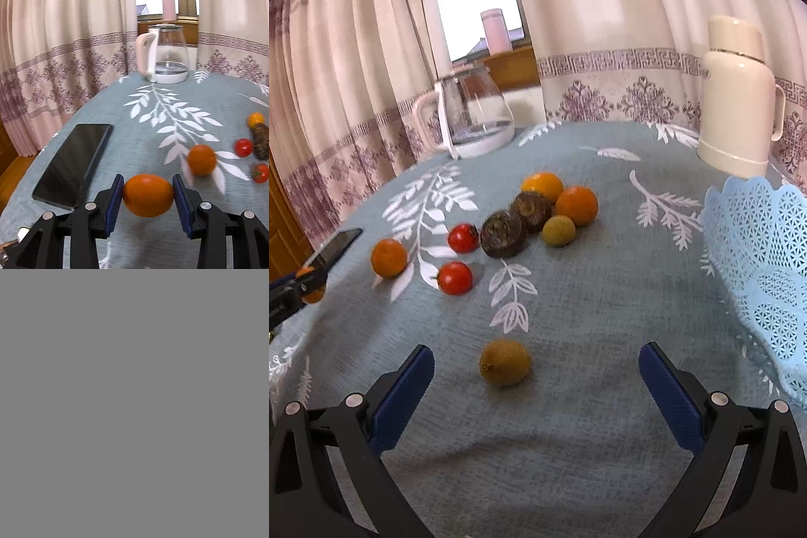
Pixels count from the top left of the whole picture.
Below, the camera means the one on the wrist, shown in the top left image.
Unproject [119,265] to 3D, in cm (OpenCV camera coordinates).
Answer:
(-1.7, 12.0, 9.6)

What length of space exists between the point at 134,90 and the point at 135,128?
17.2 centimetres

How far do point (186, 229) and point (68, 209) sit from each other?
0.434 ft

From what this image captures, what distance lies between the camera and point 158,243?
11.2 cm

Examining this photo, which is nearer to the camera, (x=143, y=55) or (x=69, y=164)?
(x=69, y=164)

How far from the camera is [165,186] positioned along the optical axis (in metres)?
0.10

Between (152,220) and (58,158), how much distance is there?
15.9cm

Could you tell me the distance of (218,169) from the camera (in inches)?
6.78

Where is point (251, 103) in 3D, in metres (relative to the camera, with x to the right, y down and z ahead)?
(0.312, -0.089, 0.300)

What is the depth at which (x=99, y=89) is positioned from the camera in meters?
0.74

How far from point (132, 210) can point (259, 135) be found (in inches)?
8.86

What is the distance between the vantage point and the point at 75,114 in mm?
314

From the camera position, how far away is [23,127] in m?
1.10

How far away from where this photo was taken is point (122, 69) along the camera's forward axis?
2.066 ft

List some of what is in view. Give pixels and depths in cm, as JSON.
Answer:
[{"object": "worktop", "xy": [139, 133], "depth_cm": 24.7}, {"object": "dark phone", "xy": [74, 164], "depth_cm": 19.2}, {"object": "brown rough-skinned fruit", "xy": [261, 141], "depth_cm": 16.7}]

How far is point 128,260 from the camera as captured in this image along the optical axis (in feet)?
0.33

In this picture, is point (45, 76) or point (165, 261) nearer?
point (165, 261)

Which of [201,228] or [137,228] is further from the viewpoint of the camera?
[137,228]
